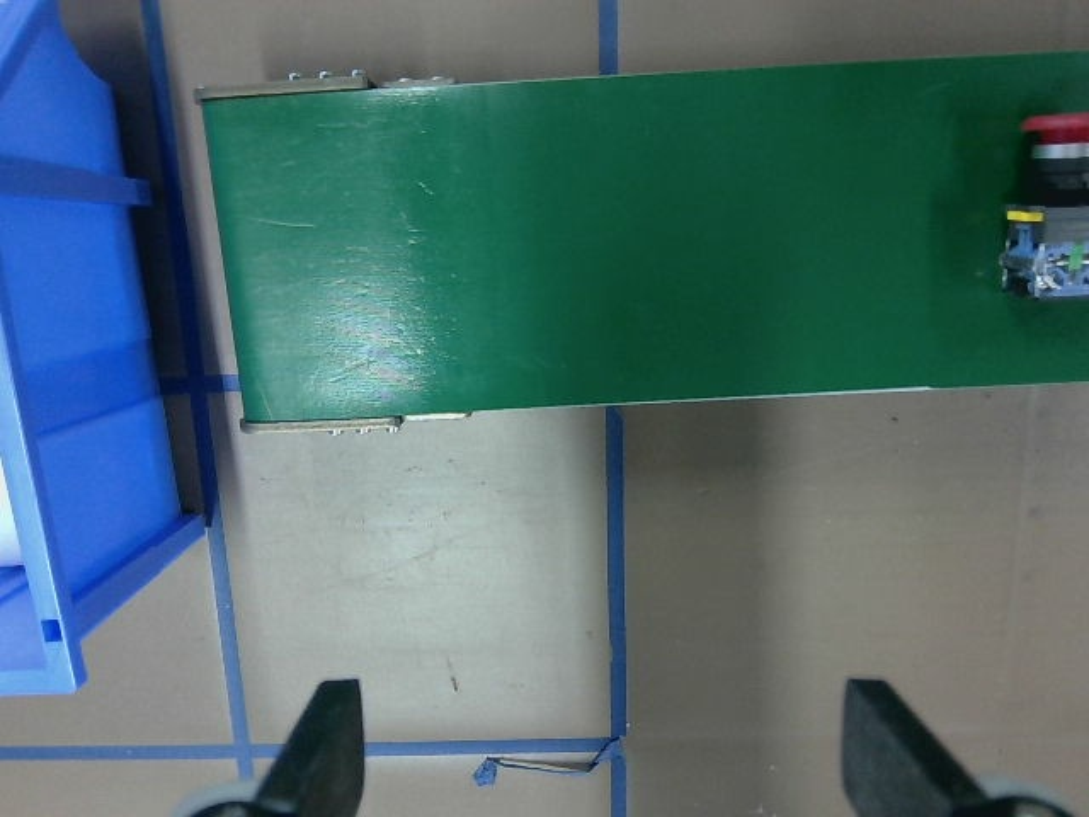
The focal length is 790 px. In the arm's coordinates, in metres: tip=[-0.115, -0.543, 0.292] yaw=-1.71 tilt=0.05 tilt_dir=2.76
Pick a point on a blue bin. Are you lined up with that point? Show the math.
Blue bin: at (92, 519)
Where the gripper would land: (580, 427)
Gap right in the image ≈ -0.236 m
Gap up in the image ≈ -0.024 m
Image right, in the arm's axes = (cos(yaw), sin(yaw)) = (cos(-1.71), sin(-1.71)) = (-0.139, -0.990)
Image up, in the arm's axes = (-sin(yaw), cos(yaw)) = (0.990, -0.139)
Move = gap right × image right + gap up × image up = -0.236 × (-0.139, -0.990) + (-0.024) × (0.990, -0.139) = (0.009, 0.237) m
New position = tip + move = (-0.115, -0.543) + (0.009, 0.237) = (-0.106, -0.306) m
Distance to move = √(0.009² + 0.237²) = 0.237 m
Lined up (within 0.02 m)? 0.237 ≥ 0.02, so no
